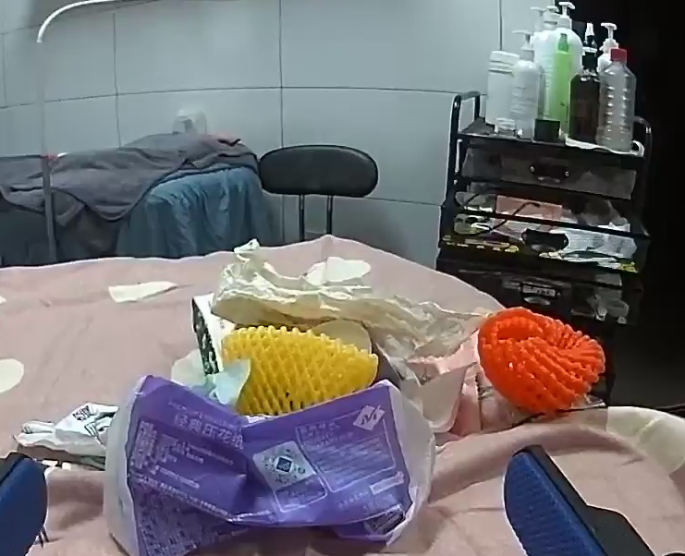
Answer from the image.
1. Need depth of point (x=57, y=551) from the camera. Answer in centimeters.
22.9 centimeters
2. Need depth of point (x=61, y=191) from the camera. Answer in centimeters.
98.9 centimeters
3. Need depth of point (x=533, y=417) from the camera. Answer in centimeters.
31.8 centimeters
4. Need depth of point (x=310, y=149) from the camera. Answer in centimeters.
145.8 centimeters
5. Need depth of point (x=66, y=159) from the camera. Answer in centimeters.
113.9 centimeters
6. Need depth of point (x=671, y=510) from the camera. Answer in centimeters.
25.4 centimeters
